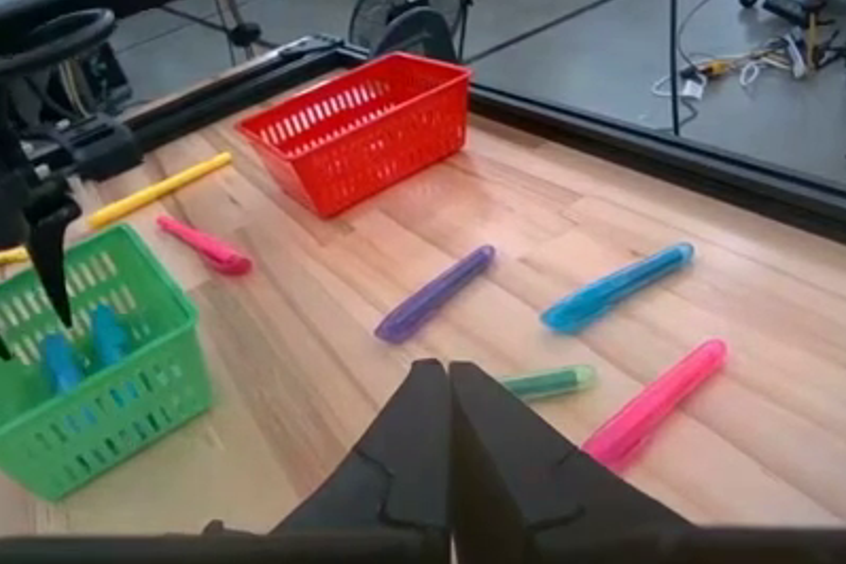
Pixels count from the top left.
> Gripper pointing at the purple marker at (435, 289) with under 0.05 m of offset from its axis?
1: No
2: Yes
1
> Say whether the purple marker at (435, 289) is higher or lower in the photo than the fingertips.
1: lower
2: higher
2
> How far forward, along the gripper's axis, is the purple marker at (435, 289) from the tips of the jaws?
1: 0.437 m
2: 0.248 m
2
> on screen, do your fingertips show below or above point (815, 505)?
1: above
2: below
1
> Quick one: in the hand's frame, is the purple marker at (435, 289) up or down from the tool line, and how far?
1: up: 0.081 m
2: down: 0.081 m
2
